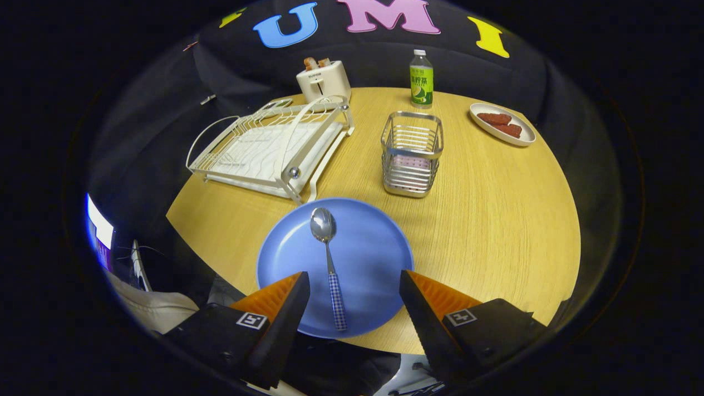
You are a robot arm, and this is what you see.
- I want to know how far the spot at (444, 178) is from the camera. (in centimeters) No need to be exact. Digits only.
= 26
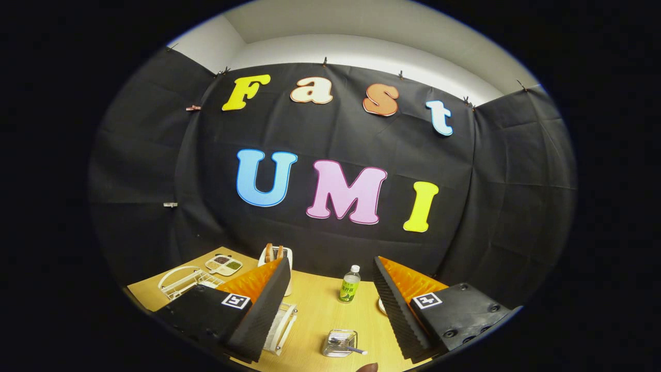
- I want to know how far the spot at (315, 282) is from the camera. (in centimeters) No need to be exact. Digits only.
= 65
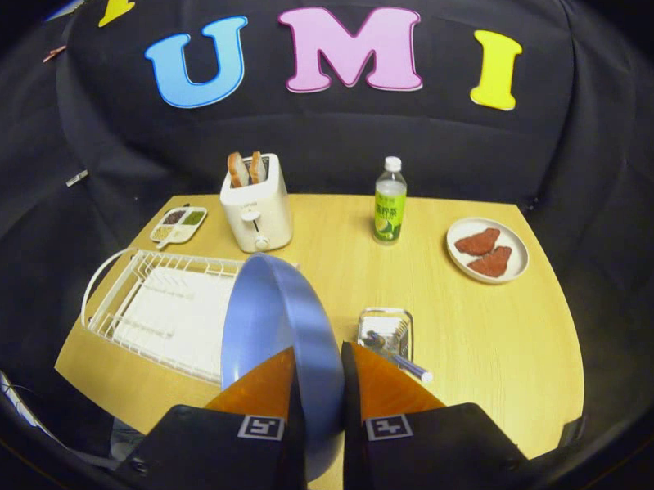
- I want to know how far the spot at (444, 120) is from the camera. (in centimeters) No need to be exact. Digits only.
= 61
